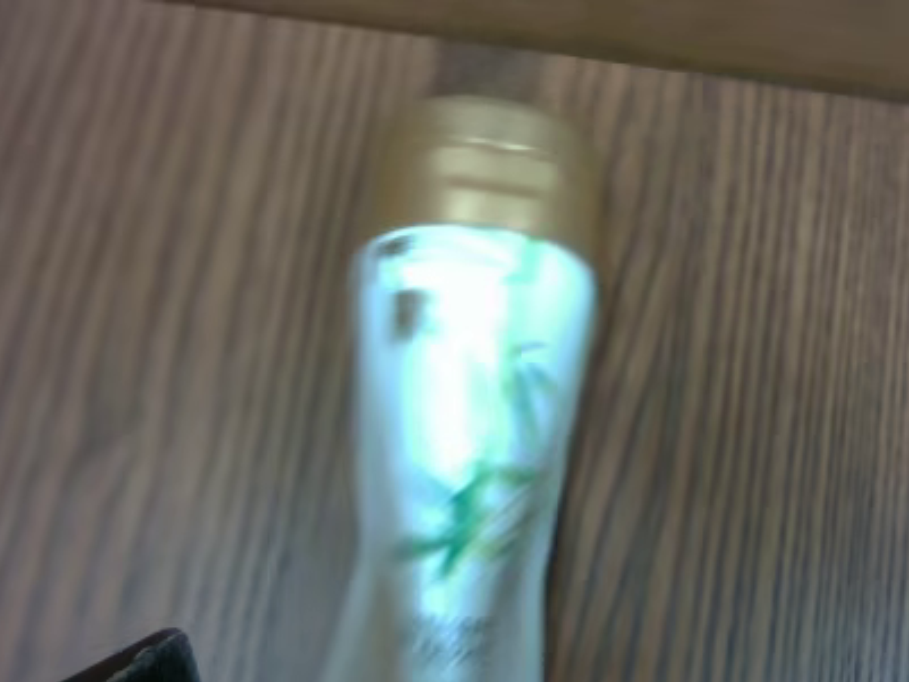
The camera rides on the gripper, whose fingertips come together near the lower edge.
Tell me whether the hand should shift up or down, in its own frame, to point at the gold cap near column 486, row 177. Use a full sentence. In the gripper's own frame, pointing straight at the gold cap near column 486, row 177 requires the gripper to move up.
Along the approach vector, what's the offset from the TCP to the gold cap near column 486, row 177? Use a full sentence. To be level with the gold cap near column 486, row 177, the gripper must still advance 67 millimeters.
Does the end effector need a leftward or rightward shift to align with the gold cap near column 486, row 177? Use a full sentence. Relative to my fingers, the gold cap near column 486, row 177 is on my left.
